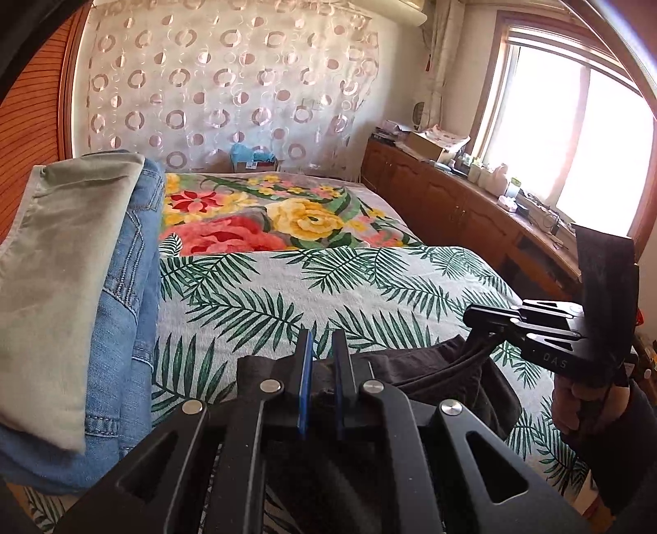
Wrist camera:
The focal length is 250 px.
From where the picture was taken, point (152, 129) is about 48.6 inches away.
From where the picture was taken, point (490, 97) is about 46.8 inches away.
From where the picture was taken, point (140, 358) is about 5.1 inches away.
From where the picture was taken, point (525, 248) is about 38.0 inches away.
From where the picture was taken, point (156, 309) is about 6.7 inches away.
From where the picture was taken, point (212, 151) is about 60.9 inches away.
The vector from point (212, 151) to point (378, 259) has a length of 68.1 inches.
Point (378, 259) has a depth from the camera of 13.1 inches.
